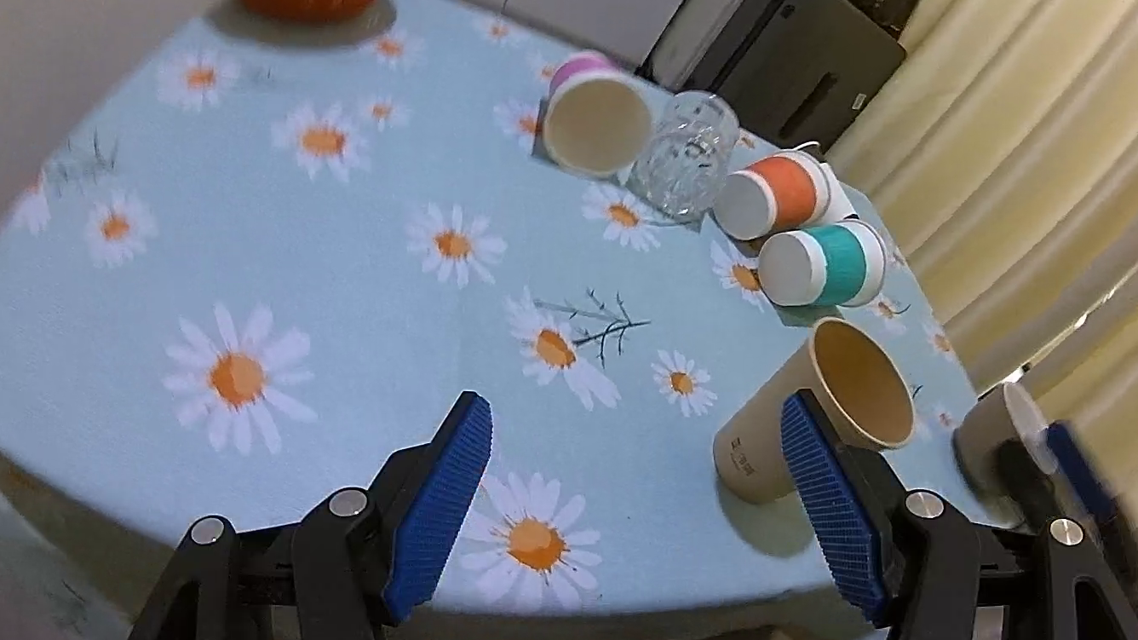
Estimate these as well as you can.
The brown paper cup at column 857, row 383 lies at roughly 24.7 centimetres from the camera.
The estimated width of the teal-sleeved cup at column 833, row 263 is 6.0 centimetres.
The teal-sleeved cup at column 833, row 263 sits 36.7 centimetres from the camera.
